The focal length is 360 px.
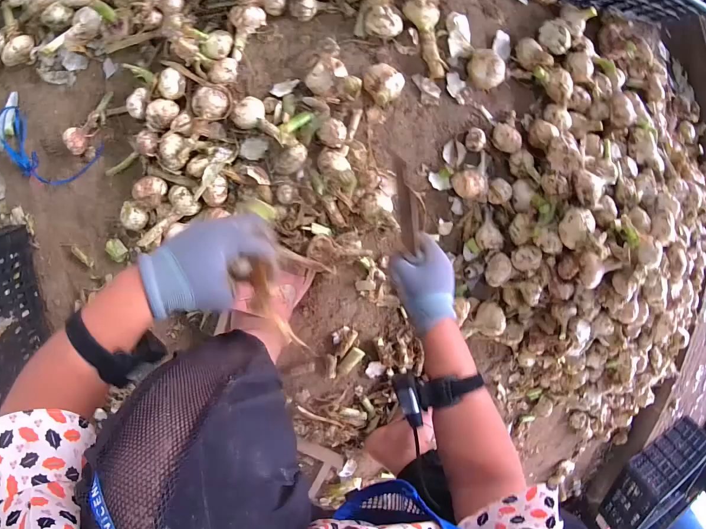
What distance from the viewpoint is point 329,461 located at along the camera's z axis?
2.135 feet

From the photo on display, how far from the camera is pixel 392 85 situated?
44.3 cm

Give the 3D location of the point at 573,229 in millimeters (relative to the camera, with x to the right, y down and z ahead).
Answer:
(335, -52, 473)

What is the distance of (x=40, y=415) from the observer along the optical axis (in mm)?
158

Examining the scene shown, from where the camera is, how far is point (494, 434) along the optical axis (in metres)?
0.34

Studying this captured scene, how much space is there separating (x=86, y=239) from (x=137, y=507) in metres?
0.53

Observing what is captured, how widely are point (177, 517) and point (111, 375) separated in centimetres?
20.6

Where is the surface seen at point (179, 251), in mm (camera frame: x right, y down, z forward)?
(-154, -12, 298)

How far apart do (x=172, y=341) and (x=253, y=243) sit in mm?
349

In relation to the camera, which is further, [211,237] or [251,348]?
[251,348]

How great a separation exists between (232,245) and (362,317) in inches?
12.68

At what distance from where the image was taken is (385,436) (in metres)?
0.60

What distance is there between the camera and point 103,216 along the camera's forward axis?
47.8 centimetres

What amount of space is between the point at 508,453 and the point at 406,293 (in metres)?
0.23

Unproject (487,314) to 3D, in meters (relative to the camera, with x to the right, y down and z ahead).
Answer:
(0.234, 0.084, 0.592)

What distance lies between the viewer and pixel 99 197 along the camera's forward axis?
0.47m

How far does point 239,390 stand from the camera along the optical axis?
21.8cm

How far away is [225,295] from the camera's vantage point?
31.5 centimetres

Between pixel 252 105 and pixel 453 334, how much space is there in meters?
0.39
